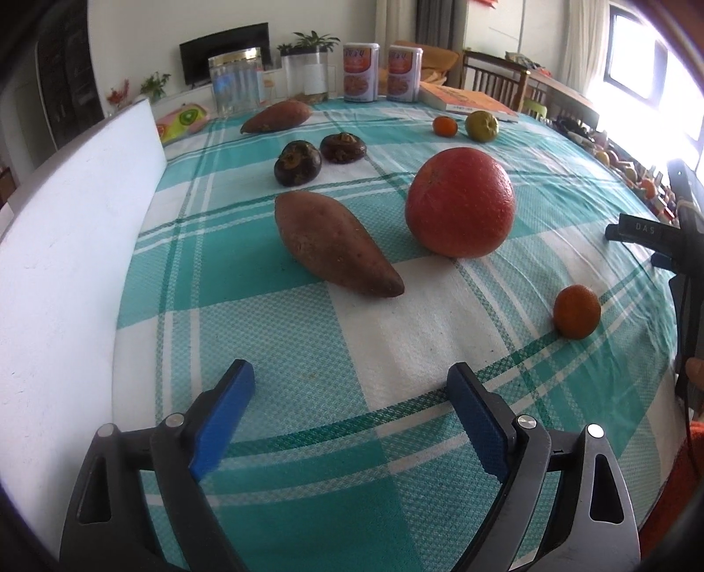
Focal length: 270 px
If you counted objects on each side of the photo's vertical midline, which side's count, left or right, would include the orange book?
right

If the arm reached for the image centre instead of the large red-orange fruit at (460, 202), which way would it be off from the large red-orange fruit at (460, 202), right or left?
left

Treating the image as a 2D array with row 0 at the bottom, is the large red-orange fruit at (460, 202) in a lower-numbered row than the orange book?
yes

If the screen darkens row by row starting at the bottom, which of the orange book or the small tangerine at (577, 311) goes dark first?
the small tangerine

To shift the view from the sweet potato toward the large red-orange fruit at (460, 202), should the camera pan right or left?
right

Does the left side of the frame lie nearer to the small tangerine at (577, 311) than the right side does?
no

